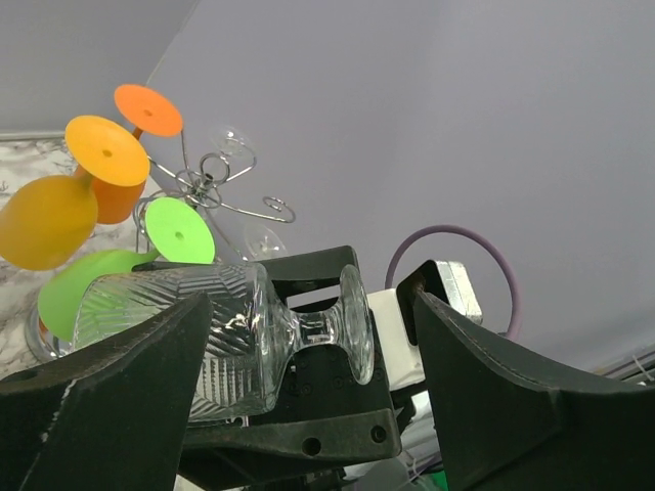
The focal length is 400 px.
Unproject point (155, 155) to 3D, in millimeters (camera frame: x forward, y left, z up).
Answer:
(933, 411, 221)

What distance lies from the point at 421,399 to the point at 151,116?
1.346 ft

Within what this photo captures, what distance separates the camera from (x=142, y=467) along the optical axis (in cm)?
9.5

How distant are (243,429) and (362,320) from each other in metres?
0.072

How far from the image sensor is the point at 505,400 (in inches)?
2.93

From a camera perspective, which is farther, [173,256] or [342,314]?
[173,256]

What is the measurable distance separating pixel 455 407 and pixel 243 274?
0.360ft

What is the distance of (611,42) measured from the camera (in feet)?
1.864

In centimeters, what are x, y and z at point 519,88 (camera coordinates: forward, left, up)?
(62.8, -29.8, 25.6)

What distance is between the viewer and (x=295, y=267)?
9.28 inches

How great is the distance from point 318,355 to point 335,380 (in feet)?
0.055

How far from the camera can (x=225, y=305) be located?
168mm

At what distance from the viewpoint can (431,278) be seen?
0.226 meters

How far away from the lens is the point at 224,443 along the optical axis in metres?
0.170

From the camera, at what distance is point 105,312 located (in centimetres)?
15.8

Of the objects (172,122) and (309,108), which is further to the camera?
(309,108)

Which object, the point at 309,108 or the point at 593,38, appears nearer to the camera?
the point at 593,38

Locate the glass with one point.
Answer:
(233, 343)
